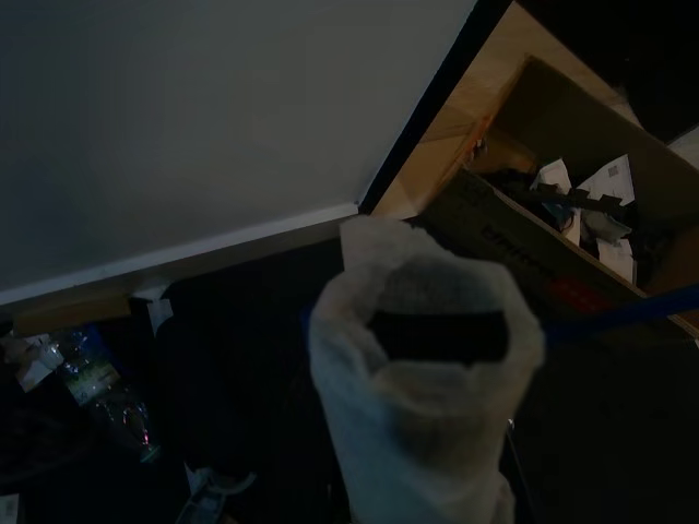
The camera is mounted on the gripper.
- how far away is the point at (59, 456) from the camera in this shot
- That's 19.4 inches.
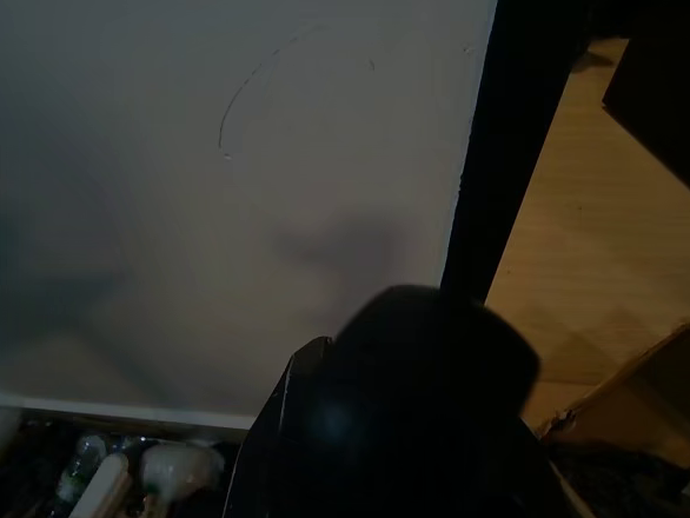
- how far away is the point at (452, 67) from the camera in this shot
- That's 7.9 inches.
